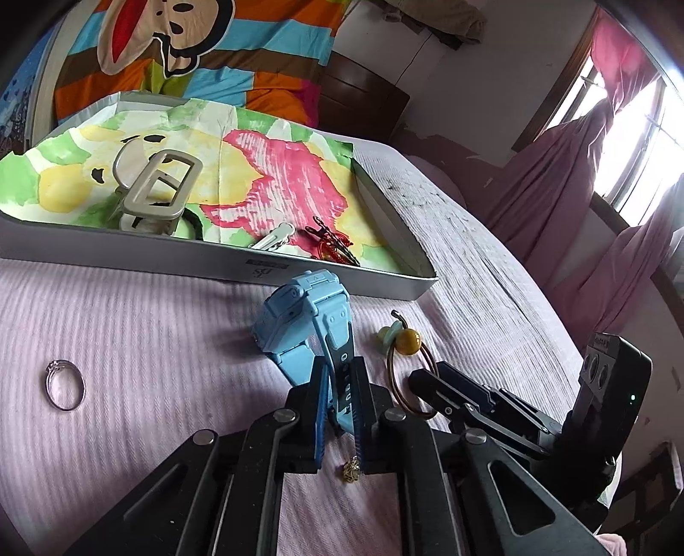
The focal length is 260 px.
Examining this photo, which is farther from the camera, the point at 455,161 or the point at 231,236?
the point at 455,161

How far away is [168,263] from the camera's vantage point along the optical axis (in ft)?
0.357

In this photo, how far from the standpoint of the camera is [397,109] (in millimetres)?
1364

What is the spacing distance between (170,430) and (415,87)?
77.20 inches

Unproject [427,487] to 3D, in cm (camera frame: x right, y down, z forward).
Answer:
(2.0, 4.1, 4.4)

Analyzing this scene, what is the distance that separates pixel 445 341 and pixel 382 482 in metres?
0.135

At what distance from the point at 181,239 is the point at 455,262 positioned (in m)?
0.307

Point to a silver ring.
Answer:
(64, 385)

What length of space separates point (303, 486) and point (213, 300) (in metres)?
0.102

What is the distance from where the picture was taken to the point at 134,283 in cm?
10.3

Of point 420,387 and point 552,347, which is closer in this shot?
point 420,387

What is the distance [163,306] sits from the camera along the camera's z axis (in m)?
0.107

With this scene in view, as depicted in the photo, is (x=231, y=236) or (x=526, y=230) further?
(x=526, y=230)

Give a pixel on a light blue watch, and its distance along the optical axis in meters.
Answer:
(299, 316), 0.107 meters

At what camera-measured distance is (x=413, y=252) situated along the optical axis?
0.838 feet

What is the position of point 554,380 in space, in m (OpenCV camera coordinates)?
(0.267, 0.102, 0.230)

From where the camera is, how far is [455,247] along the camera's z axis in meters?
0.340

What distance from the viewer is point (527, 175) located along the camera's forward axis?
30.69 inches

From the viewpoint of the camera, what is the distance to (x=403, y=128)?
1450mm

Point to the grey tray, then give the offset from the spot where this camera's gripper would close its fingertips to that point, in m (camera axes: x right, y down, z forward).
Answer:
(213, 258), offset (-0.060, -0.054, -0.013)

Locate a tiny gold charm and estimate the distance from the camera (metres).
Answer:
(351, 468), 0.112 metres

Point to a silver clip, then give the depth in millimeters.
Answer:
(273, 238), 174 millimeters
